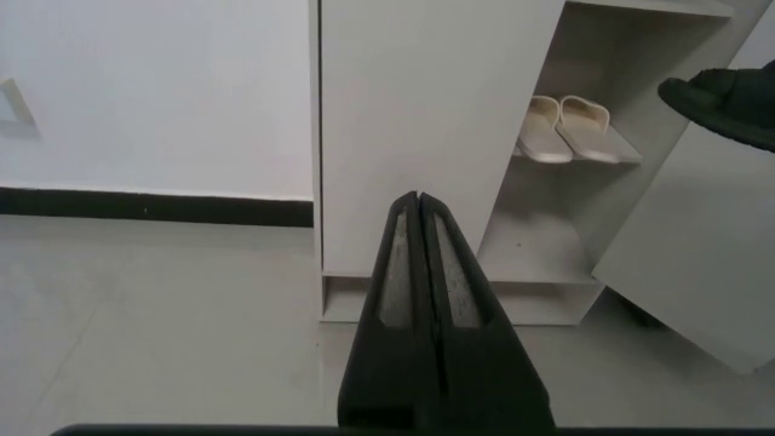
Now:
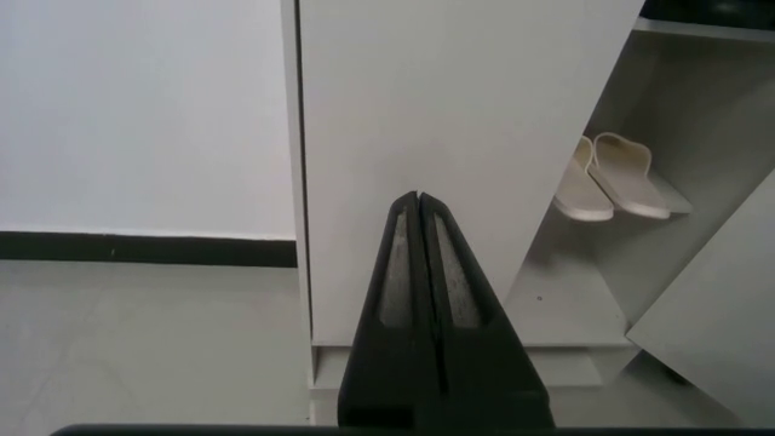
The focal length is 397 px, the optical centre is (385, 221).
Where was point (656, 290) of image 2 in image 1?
[615, 231]
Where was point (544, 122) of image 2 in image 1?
[507, 72]
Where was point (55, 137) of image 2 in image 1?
[103, 104]
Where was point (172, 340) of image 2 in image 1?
[201, 283]
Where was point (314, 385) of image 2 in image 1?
[323, 317]
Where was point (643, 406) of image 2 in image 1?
[609, 340]
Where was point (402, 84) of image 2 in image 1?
[399, 40]
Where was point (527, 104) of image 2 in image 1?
[493, 57]
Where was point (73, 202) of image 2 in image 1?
[113, 164]
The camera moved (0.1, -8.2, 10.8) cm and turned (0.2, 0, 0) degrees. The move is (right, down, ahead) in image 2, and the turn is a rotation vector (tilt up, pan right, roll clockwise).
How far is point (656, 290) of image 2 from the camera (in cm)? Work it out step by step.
Same point in image 1: (615, 231)
Lens distortion: small
Corrected for the turn = (615, 231) rotated by (-0.2, 0, 0) degrees = (615, 232)
Parallax in y = 232 − 290 = -58 px
Pixels from centre = 232 − 221 = 11 px
Depth = (focal length × move down − pixels from centre × move ahead) ÷ parallax = (397 × (-8.2) − 11 × 10.8) ÷ (-58) = (-3255.4 − 118.8) ÷ (-58) = -3374.2 ÷ (-58) = 58.2 cm
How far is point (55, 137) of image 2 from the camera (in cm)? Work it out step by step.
Same point in image 1: (103, 104)
Lens distortion: small
Corrected for the turn = (103, 104) rotated by (-0.2, 0, 0) degrees = (103, 106)
Parallax in x = 103 − 55 = 48 px
Pixels from centre = 103 − 385 = -282 px
Depth = (focal length × move right − pixels from centre × move ahead) ÷ parallax = (397 × 0.1 − (-282) × 10.8) ÷ 48 = (39.7 − (-3045.6)) ÷ 48 = 3085.3 ÷ 48 = 64.3 cm
